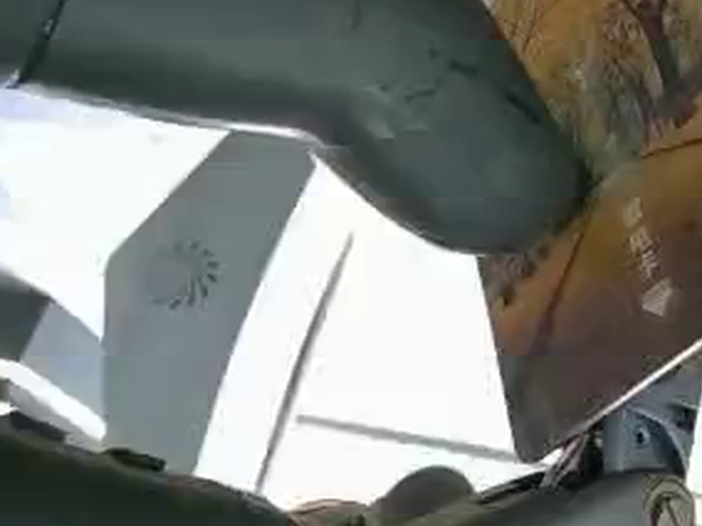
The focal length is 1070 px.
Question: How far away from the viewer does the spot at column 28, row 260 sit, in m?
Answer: Seen from the camera, the spot at column 28, row 260 lies at a depth of 3.17m.

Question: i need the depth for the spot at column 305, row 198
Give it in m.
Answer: In this image, the depth of the spot at column 305, row 198 is roughly 1.44m.

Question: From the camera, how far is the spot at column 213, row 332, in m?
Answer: From the lens, the spot at column 213, row 332 is about 1.35m away.

